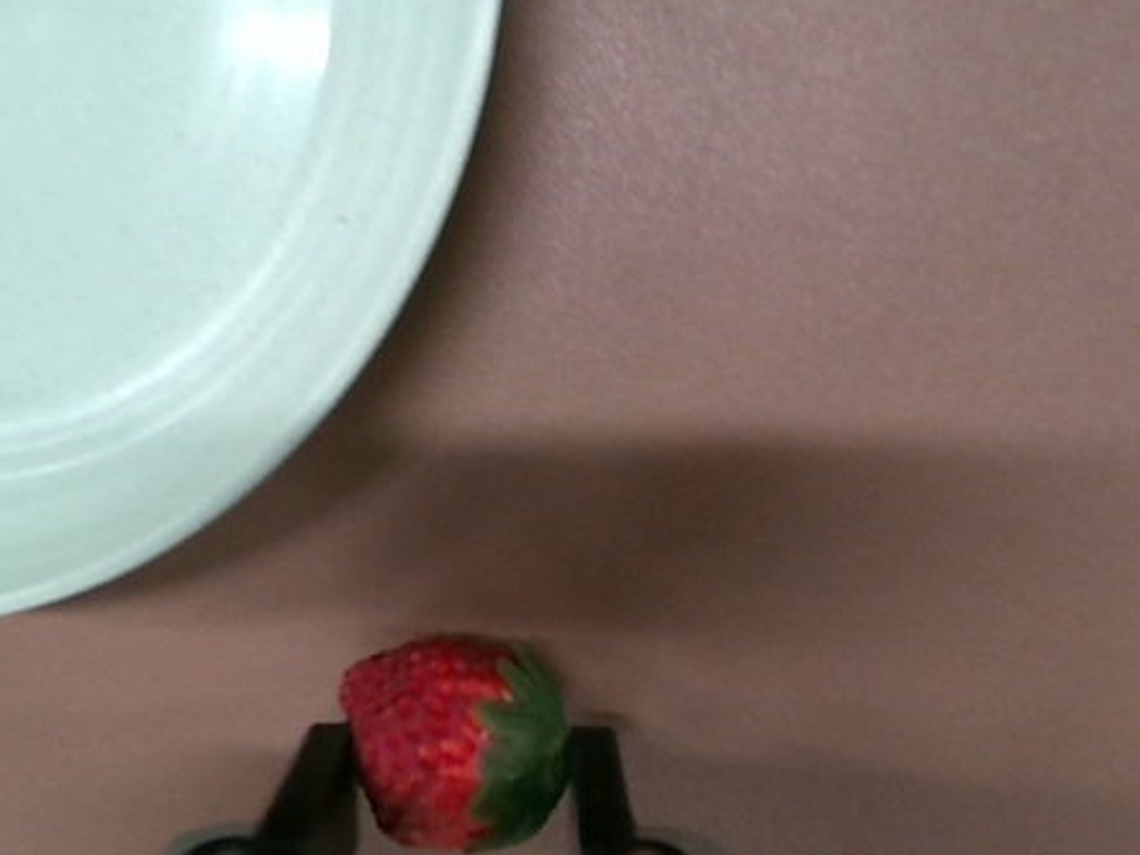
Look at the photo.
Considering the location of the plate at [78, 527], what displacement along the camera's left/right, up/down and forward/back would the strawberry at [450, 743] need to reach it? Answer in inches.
2 left, then 1 up, then 0 forward
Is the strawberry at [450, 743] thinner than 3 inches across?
Yes.
